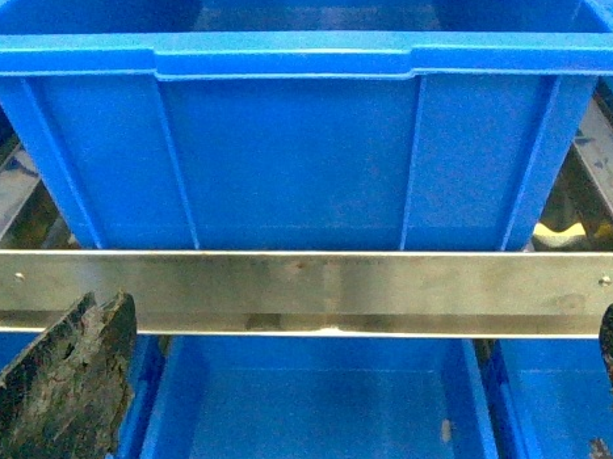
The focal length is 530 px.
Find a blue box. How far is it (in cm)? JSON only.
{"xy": [277, 421], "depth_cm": 81.6}
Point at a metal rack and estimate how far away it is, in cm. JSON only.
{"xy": [0, 266], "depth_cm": 32.2}
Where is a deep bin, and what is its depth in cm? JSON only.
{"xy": [274, 60], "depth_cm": 24.4}
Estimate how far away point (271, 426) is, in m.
0.808
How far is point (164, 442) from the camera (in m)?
0.663
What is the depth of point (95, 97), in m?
0.276
